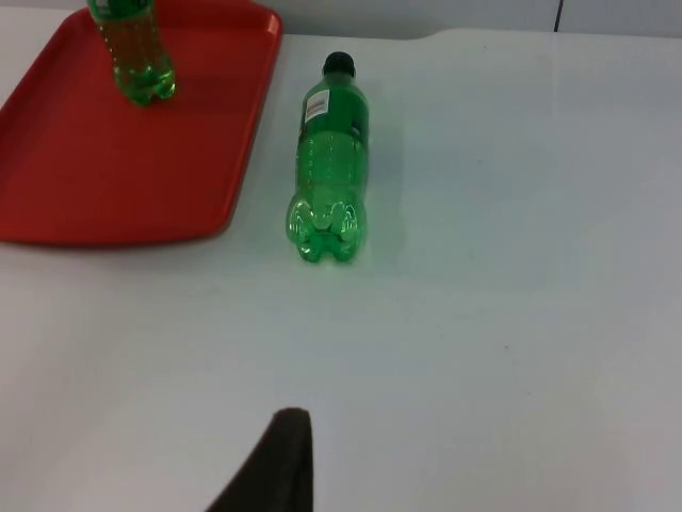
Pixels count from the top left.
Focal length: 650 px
the bottle near (325, 219), width Answer: 2.3 inches
Check which of the bottle near (325, 219) and the tray near (100, 170) is farther from the camera. Answer: The tray
What is the depth value of the black cap near (339, 63)? Answer: 24.2 inches
